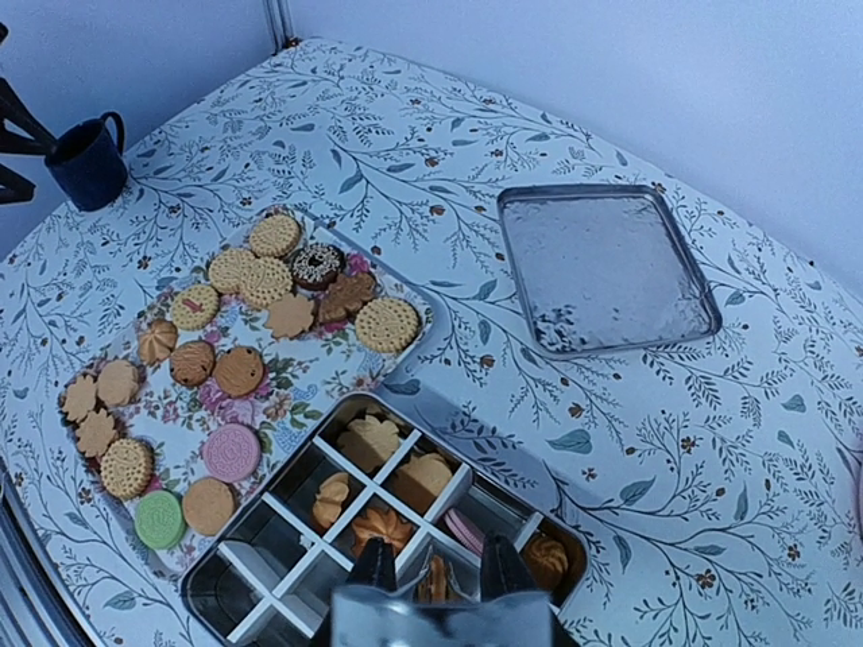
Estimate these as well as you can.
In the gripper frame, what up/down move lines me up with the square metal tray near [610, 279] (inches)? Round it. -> For the arm to point straight at the square metal tray near [610, 279], its up/down shift in the tool frame is 2 inches down.
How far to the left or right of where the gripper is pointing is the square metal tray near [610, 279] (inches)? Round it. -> 6 inches right to line up with the square metal tray near [610, 279].
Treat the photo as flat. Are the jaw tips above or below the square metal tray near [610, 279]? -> The jaw tips appear below the square metal tray near [610, 279] in the photo.
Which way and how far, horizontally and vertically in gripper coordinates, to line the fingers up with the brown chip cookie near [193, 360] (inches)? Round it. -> The sideways and vertical offset from the gripper's axis to the brown chip cookie near [193, 360] is 8 inches left and 3 inches down.
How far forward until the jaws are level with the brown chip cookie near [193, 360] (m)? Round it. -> Close to 0.23 metres.
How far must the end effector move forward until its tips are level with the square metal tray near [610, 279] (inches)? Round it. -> About 12 inches.
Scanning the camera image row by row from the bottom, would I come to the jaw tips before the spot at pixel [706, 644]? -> No.
